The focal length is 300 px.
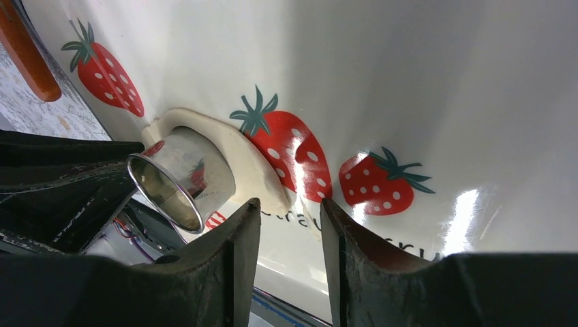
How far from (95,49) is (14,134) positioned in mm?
70

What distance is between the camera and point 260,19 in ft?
0.34

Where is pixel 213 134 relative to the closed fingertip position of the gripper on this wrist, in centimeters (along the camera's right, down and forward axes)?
(-4.2, -3.6, 1.3)

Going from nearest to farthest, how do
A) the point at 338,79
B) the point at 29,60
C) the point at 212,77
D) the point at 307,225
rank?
the point at 338,79 < the point at 212,77 < the point at 307,225 < the point at 29,60

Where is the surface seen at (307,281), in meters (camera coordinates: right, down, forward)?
(0.012, 0.087, 0.224)

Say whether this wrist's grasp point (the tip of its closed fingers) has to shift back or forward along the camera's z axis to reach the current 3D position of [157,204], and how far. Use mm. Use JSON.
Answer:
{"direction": "forward", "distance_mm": 41}

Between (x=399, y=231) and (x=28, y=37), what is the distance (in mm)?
294

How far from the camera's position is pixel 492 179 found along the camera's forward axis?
0.09 meters

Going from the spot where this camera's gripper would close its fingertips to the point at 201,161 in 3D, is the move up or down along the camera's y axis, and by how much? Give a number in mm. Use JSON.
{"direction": "up", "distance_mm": 21}

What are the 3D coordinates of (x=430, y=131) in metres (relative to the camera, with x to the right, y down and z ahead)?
(0.045, -0.012, 0.095)

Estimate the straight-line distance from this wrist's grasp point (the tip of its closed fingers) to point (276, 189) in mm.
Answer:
16

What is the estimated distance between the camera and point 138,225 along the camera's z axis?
429mm

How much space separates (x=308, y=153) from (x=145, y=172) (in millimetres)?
108

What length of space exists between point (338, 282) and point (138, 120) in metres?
0.19

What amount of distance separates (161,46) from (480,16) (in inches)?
5.30

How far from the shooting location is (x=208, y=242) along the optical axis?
0.290 ft

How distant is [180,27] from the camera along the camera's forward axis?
129 mm

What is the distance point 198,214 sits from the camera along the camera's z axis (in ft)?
0.52

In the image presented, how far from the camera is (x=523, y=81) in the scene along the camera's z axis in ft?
0.24

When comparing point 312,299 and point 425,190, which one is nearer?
point 425,190

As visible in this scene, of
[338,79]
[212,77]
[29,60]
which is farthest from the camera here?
[29,60]

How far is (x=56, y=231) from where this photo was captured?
180 mm

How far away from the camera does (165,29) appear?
135 mm

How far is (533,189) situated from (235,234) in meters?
0.09

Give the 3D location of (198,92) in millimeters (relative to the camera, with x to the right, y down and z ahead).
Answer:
(-48, -38, 151)

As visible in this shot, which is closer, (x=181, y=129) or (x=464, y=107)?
(x=464, y=107)

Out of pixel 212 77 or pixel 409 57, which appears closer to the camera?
pixel 409 57
